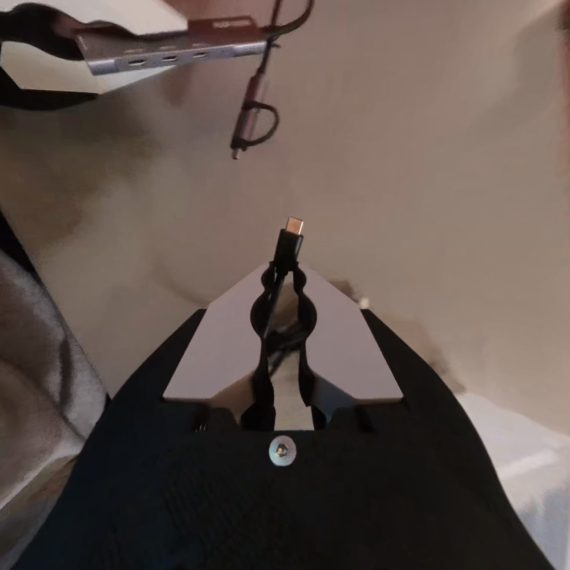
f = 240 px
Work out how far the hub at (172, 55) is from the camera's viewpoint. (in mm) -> Roughly 136 millimetres.
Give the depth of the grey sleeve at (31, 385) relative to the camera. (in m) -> About 0.247 metres.
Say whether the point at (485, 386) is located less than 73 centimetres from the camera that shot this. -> Yes.
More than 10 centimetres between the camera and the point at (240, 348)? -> No.
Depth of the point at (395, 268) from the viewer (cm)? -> 26.5 centimetres.
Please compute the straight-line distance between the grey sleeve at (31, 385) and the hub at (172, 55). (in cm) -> 32.7 centimetres
